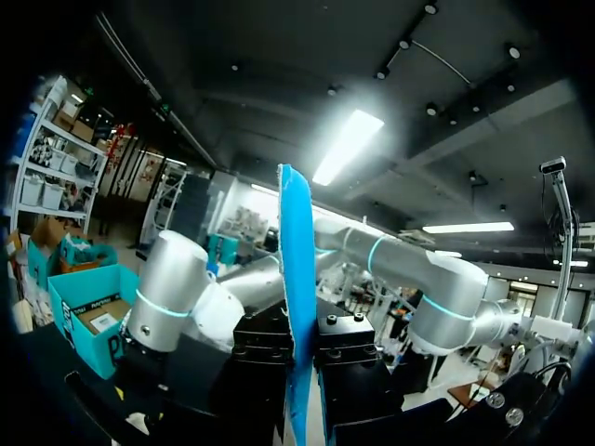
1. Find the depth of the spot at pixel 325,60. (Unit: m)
I'd estimate 1.414 m.
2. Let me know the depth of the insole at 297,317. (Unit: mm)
Estimated at 73 mm.
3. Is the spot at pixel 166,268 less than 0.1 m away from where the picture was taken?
Nope.
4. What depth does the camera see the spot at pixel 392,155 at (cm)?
Estimated at 245.9 cm.
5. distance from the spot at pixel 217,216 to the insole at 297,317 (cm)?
It's about 443.6 cm.
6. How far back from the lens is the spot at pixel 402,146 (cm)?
The depth is 219.8 cm.
